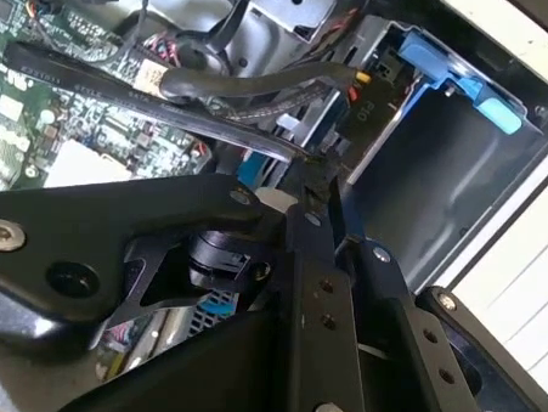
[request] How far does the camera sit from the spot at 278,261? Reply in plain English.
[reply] Seen from the camera, the spot at 278,261 lies at a depth of 10.1 cm.
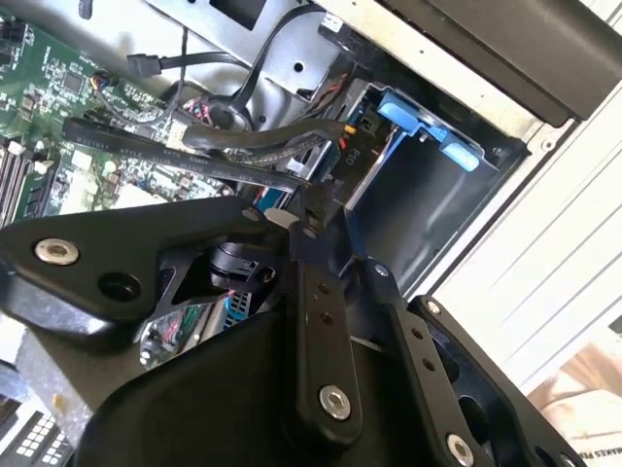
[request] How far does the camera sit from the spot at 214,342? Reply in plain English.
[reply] Seen from the camera, the spot at 214,342 lies at a depth of 7.4 cm.
